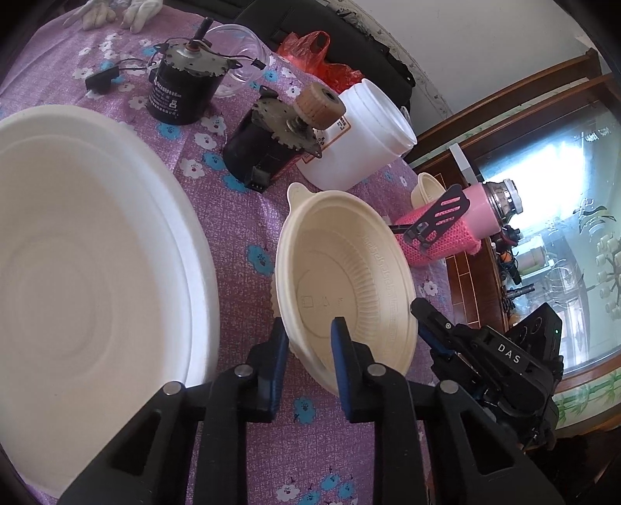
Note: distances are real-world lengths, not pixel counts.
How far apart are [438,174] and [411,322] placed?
4.052ft

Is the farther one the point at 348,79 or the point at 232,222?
the point at 348,79

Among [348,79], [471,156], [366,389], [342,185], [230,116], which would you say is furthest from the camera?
[471,156]

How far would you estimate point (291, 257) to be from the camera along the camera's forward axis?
4.58 inches

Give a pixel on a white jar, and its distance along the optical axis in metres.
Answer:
[361, 133], 0.177 metres

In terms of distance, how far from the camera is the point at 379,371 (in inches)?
2.94

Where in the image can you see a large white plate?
(88, 249)

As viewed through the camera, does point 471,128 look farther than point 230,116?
Yes

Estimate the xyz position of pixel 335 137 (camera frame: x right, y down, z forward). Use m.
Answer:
(0.023, -0.109, 0.189)

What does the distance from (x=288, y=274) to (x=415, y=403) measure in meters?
0.078

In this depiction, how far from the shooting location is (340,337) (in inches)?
3.91

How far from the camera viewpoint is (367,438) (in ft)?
0.592

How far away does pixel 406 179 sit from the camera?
45.3 cm

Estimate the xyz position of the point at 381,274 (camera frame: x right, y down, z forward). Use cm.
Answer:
(6.0, 1.1, 19.5)

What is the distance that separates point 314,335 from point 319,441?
90 millimetres

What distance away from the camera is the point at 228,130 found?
184 millimetres

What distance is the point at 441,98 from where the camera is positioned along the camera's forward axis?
1.168 m

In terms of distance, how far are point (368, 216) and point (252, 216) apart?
0.090 m

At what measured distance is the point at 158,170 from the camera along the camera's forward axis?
0.248 ft

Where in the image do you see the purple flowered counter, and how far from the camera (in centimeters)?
[240,233], 16.4 centimeters

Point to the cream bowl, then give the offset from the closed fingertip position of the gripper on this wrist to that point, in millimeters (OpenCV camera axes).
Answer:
(345, 287), offset (29, -14, 60)
